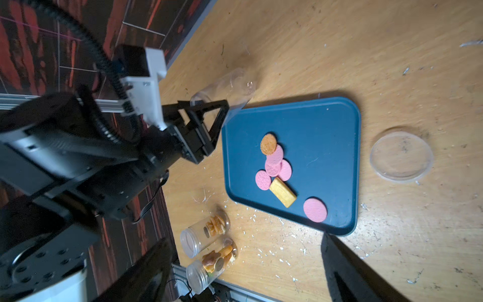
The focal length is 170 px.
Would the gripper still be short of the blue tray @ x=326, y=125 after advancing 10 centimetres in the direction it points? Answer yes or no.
yes
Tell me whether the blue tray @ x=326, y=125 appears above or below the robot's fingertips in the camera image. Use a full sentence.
The blue tray @ x=326, y=125 appears above the robot's fingertips in the camera image.
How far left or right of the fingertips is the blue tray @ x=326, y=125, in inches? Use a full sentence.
The left/right displacement of the blue tray @ x=326, y=125 relative to the tool tip is 5.4 inches to the right.
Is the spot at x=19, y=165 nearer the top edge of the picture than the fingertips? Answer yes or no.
Yes.
